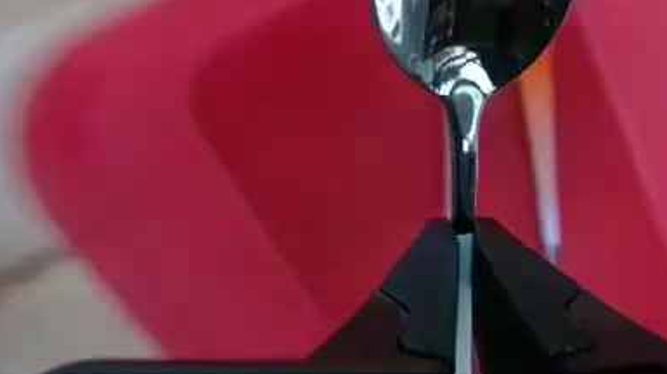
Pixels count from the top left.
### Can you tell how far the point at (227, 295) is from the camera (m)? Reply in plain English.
Relative to the camera, the point at (227, 295) sits at a depth of 0.168 m.

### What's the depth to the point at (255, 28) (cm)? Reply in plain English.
From the lens, the point at (255, 28) is about 14.6 cm away.

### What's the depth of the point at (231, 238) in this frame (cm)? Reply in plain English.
The depth of the point at (231, 238) is 16.3 cm.

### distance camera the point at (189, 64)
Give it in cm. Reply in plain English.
From the viewpoint of this photo, the point at (189, 64) is 14.7 cm away.

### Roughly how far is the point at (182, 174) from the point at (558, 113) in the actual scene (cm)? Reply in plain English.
The point at (182, 174) and the point at (558, 113) are 10.8 cm apart.

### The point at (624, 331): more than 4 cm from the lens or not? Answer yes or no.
Yes

